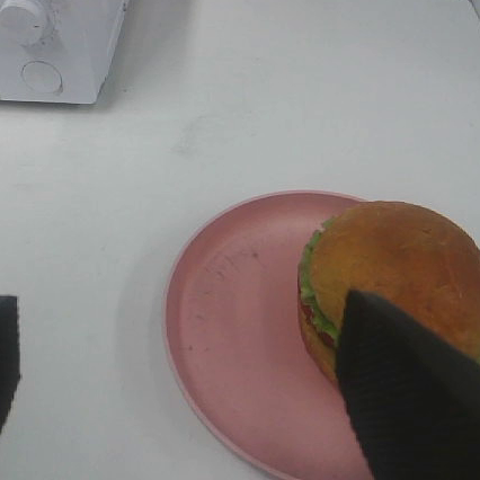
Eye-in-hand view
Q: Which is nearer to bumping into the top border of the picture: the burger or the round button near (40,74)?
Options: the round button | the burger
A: the round button
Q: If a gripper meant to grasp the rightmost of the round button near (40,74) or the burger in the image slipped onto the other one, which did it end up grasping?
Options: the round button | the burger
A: the round button
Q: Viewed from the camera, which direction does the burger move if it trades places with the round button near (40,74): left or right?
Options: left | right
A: left
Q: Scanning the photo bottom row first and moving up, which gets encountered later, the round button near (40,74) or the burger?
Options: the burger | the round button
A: the round button
